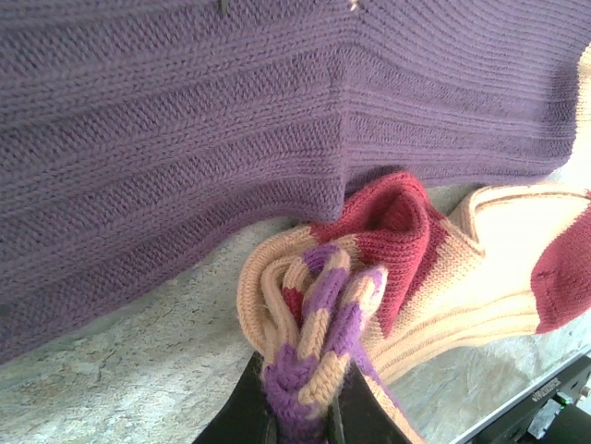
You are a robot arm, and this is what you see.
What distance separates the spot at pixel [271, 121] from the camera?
The spot at pixel [271, 121] appears at a camera distance of 75 mm.

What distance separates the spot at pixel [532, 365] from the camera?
The spot at pixel [532, 365] appears at a camera distance of 277 mm.

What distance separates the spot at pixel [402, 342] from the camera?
The spot at pixel [402, 342] appears at a camera distance of 137 mm.

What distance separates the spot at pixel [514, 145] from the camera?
The spot at pixel [514, 145] appears at a camera distance of 132 mm.

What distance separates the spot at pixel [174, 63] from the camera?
The spot at pixel [174, 63] appears at a camera distance of 62 mm.

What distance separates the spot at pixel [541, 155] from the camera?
The spot at pixel [541, 155] appears at a camera distance of 139 mm.

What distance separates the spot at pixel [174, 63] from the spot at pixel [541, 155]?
Between the spot at pixel [174, 63] and the spot at pixel [541, 155], the distance is 140 mm.

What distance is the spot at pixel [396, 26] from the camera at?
Measured from the camera, the spot at pixel [396, 26] is 82 mm away.

